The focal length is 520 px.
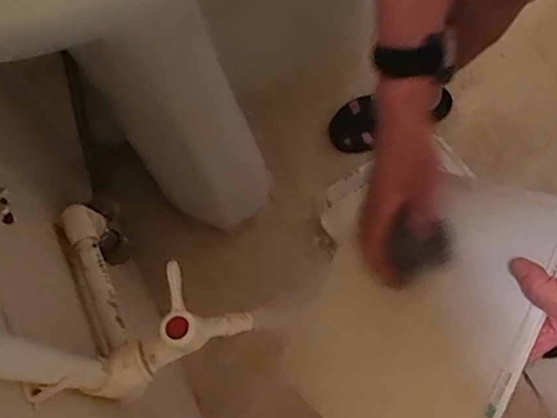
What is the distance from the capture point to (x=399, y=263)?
0.467 m

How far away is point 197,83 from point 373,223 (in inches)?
13.37

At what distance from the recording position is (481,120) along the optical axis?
1082 mm

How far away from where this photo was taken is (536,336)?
0.390 meters

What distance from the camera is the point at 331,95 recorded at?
3.569 feet

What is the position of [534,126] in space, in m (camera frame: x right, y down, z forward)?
(0.541, -0.174, 1.065)

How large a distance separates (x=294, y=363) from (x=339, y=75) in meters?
0.683

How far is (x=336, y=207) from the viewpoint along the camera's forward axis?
97.7 centimetres

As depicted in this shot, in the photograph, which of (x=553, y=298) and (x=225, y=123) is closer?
(x=553, y=298)

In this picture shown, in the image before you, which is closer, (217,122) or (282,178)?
(217,122)

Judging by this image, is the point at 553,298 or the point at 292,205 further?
the point at 292,205

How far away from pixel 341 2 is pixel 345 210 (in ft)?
1.326

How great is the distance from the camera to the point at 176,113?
0.716 meters

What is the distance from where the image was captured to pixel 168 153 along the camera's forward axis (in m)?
0.782

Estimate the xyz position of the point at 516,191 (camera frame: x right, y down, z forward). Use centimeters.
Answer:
(20.5, -1.5, 43.8)

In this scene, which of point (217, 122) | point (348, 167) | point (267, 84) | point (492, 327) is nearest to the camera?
point (492, 327)

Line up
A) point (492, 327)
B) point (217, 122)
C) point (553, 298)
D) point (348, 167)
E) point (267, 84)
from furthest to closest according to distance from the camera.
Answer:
1. point (348, 167)
2. point (267, 84)
3. point (217, 122)
4. point (492, 327)
5. point (553, 298)

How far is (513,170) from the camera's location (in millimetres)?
1035

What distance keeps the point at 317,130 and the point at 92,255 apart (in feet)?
2.158

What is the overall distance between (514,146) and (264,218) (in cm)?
53.8

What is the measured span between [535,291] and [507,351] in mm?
54

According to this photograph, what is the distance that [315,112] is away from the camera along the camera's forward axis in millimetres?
1084

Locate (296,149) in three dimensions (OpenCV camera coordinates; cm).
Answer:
(3.8, -12.5, 108.3)
